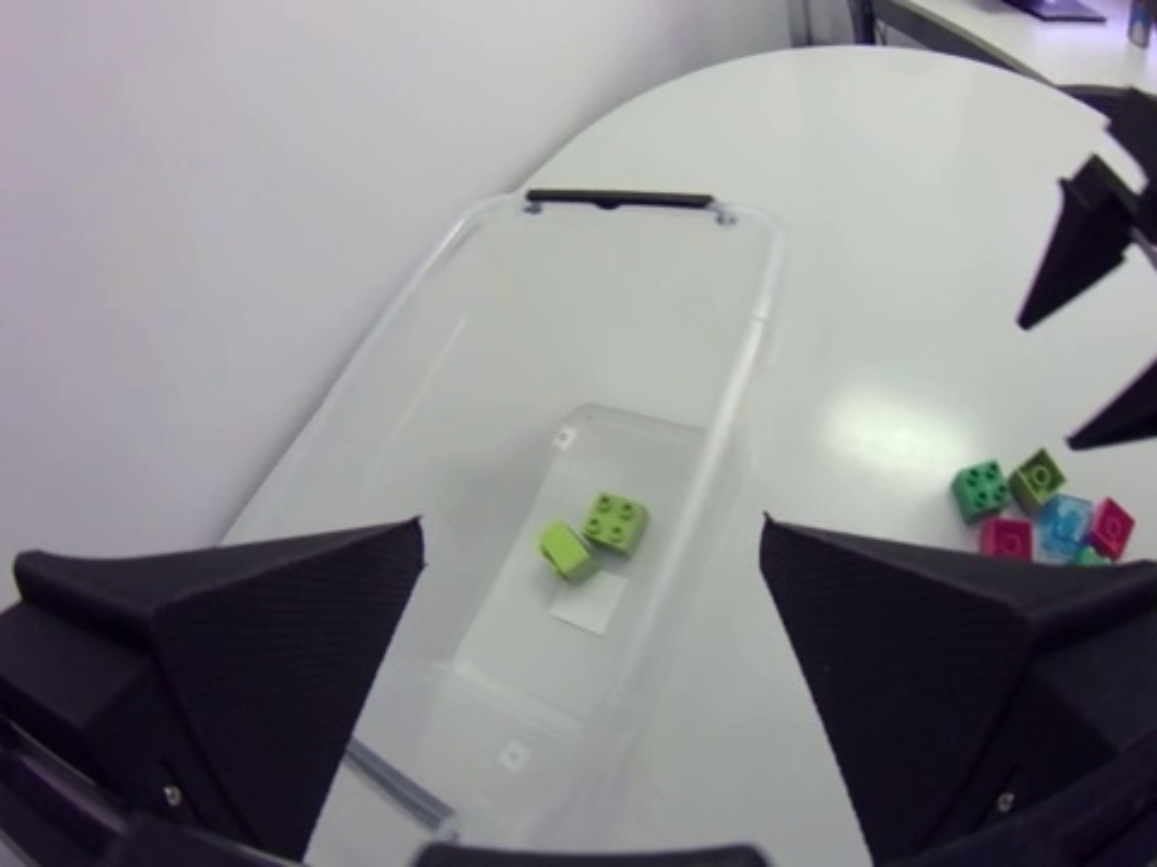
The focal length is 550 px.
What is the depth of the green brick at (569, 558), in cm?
34.6
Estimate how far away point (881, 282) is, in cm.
40.6
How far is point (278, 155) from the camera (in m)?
0.395
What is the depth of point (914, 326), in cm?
37.4
